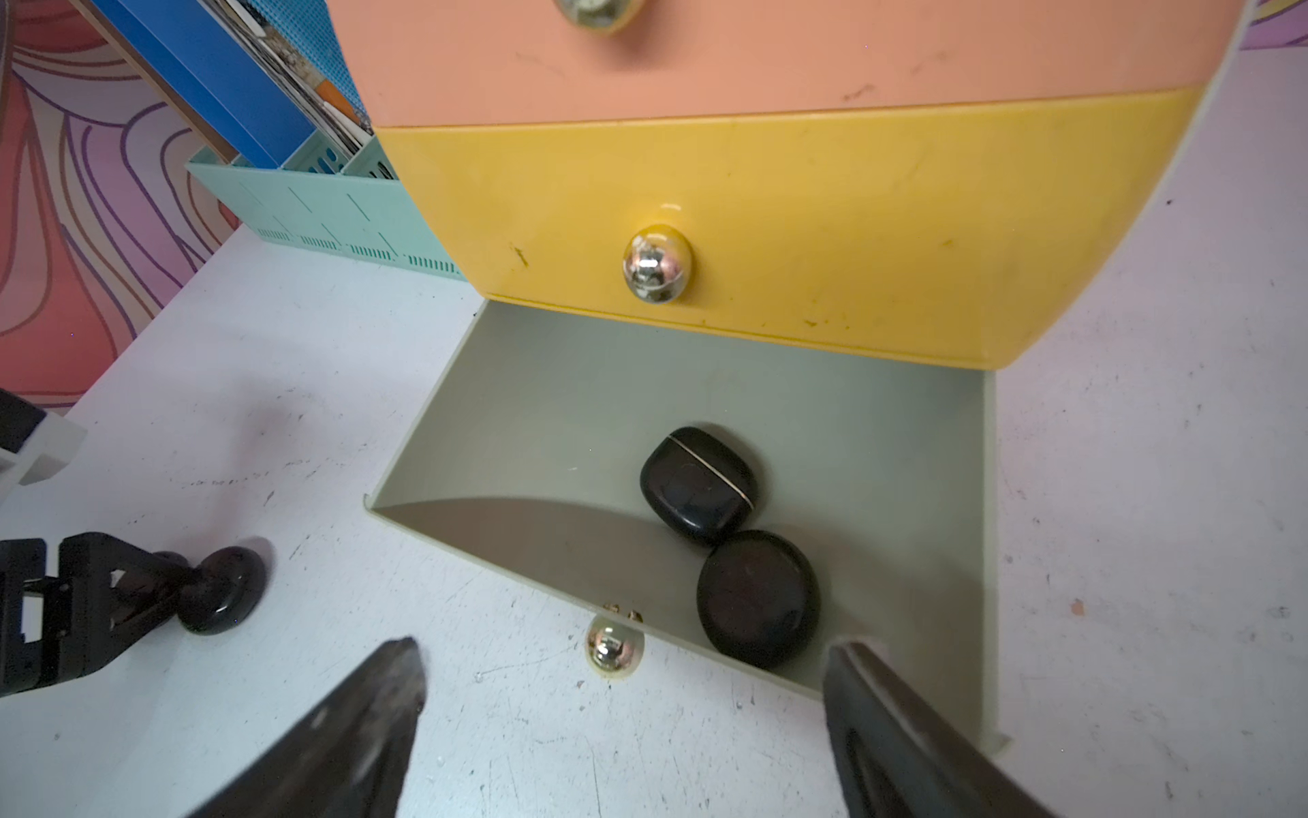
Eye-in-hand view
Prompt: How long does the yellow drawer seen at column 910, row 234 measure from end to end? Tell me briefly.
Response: The length of the yellow drawer seen at column 910, row 234 is about 221mm.

